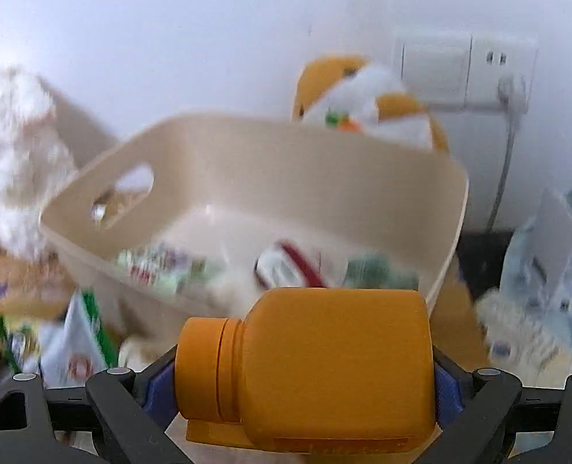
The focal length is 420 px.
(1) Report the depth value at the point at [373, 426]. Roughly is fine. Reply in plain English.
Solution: The point at [373, 426] lies at roughly 10 centimetres from the camera.
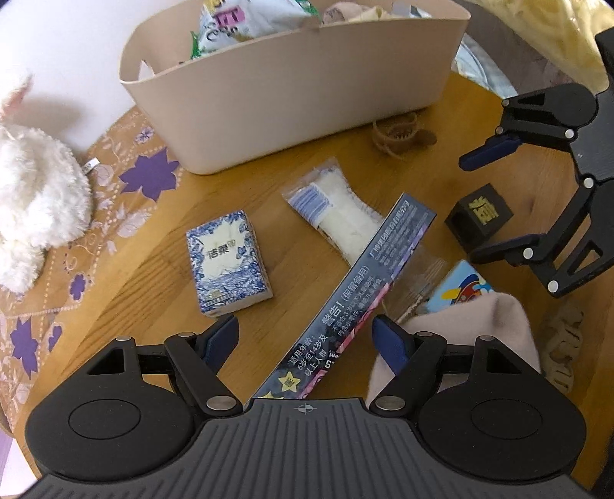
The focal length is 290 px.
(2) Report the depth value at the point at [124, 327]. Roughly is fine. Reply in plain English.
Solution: The point at [124, 327] lies at roughly 20 centimetres from the camera.
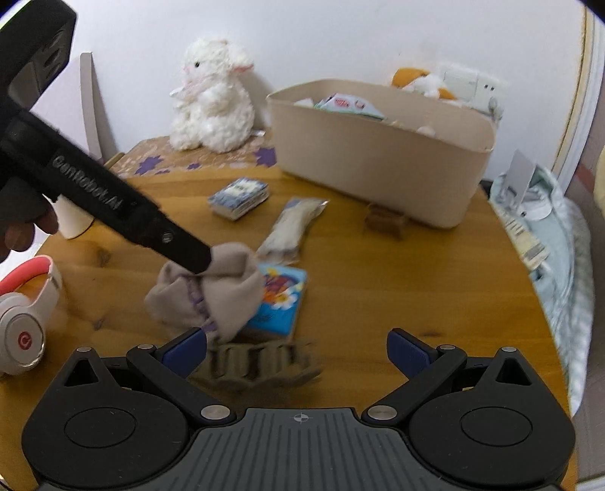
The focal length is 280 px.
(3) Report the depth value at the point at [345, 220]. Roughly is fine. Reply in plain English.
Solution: The point at [345, 220] lies at roughly 34 centimetres from the camera.
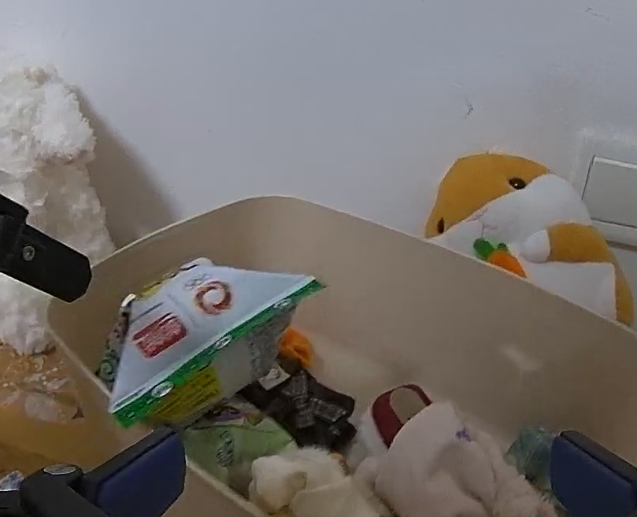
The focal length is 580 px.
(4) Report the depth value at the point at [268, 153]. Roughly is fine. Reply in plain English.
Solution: The point at [268, 153] lies at roughly 46 centimetres from the camera.
